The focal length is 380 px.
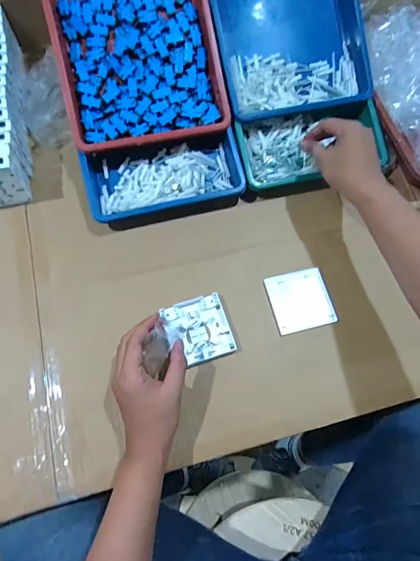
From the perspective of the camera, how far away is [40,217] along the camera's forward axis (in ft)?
1.942

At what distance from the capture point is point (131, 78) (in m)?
0.582

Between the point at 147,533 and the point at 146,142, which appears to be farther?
the point at 146,142

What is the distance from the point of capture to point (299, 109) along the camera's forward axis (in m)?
0.624

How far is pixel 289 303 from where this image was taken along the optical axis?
21.60 inches

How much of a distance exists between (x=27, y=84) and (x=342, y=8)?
54.4 cm

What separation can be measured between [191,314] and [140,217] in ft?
0.607

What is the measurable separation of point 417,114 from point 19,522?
820mm

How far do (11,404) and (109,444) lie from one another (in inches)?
5.37

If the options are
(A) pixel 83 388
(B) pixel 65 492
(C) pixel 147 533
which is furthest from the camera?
(A) pixel 83 388

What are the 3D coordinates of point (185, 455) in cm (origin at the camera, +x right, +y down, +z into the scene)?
(-3.1, 21.7, 46.8)

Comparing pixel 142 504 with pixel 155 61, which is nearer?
pixel 142 504

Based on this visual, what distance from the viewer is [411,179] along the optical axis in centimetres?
64.5

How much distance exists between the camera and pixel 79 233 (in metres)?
0.579

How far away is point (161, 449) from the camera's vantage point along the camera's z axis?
1.394 ft

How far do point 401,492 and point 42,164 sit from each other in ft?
2.310

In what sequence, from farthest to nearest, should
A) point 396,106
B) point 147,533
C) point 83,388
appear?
point 396,106, point 83,388, point 147,533

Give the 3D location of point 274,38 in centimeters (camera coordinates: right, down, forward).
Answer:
(10.6, -39.7, 61.7)

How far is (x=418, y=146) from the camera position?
0.653 meters

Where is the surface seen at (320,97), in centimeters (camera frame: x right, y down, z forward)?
(18.3, -30.3, 62.4)

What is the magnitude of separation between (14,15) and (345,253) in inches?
28.07

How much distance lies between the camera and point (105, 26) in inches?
22.88

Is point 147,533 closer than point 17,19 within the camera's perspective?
Yes
